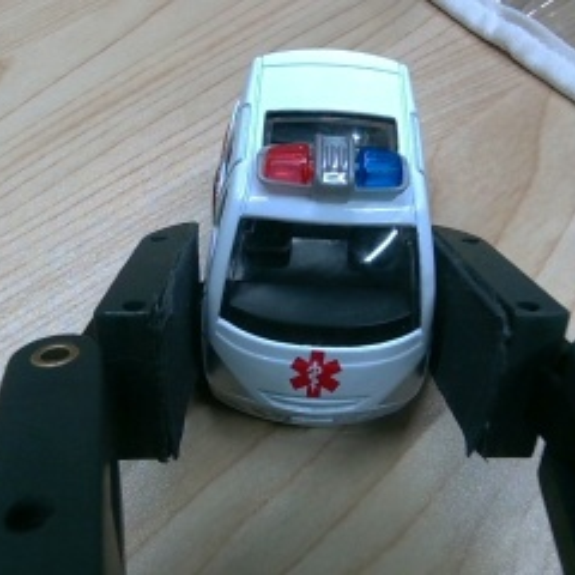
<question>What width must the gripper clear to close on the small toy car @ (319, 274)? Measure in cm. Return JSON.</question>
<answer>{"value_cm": 3.5}</answer>
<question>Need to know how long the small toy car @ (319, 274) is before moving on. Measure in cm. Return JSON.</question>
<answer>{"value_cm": 6.8}</answer>
